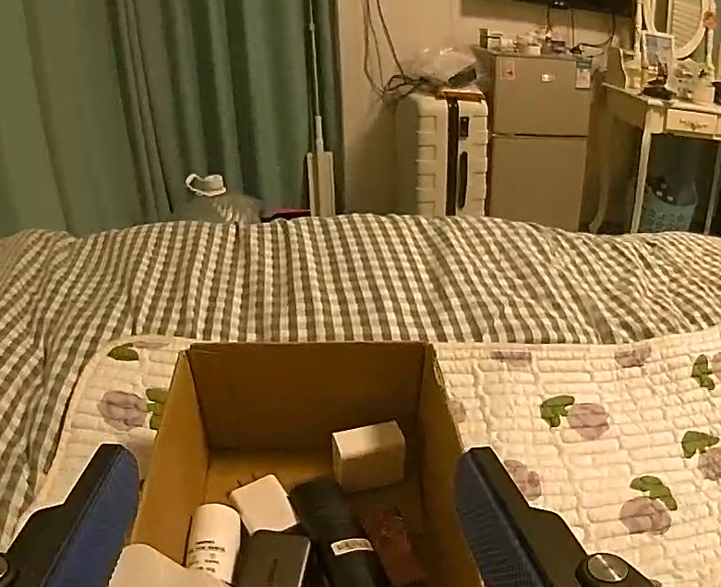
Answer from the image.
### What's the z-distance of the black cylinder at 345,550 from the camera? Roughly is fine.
34 cm.

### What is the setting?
A bedroom

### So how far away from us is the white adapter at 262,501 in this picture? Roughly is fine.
39 cm.

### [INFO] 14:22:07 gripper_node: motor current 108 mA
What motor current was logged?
The logged motor current was 108 mA.

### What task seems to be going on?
Picking or packing items in a box

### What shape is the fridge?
The fridge is an upright rectangular block.

